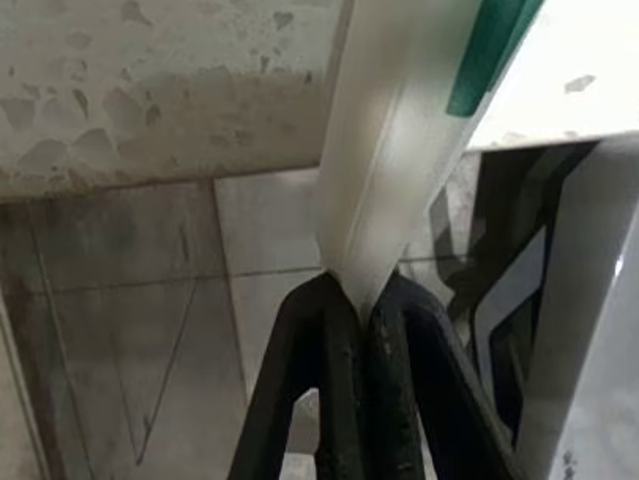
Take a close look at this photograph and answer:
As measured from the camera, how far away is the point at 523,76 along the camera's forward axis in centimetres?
13.4

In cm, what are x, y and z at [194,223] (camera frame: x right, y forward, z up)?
(-11.6, 94.6, 1.4)

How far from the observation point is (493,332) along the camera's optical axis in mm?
873

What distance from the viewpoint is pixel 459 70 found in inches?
4.46

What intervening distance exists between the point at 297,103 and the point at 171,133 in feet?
0.057

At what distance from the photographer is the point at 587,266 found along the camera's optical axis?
0.795 meters

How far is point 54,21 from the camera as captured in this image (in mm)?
133

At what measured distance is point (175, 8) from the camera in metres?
0.132

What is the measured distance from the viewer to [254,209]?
1028 millimetres

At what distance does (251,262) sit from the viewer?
3.439ft

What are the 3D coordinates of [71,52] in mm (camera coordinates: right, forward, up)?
(-32, 134, 24)

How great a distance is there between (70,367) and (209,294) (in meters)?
0.437

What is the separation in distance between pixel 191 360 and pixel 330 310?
2.429ft

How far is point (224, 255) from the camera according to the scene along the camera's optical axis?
41.02 inches

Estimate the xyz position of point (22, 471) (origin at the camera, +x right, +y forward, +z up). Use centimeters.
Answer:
(-14.1, 47.0, -10.9)
